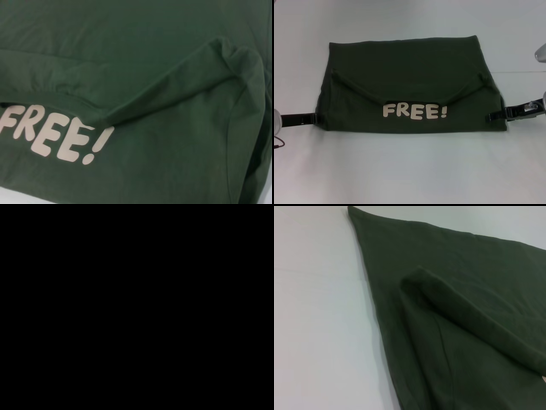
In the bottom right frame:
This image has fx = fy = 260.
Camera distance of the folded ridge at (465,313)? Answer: It's 29.9cm away.
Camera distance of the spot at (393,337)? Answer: It's 25.8cm away.
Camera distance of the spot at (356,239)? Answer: It's 37.1cm away.
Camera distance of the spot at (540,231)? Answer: It's 68.1cm away.
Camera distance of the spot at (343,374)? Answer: It's 22.2cm away.
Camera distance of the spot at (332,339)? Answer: It's 24.2cm away.
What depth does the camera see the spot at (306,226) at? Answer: It's roughly 35.0cm from the lens.
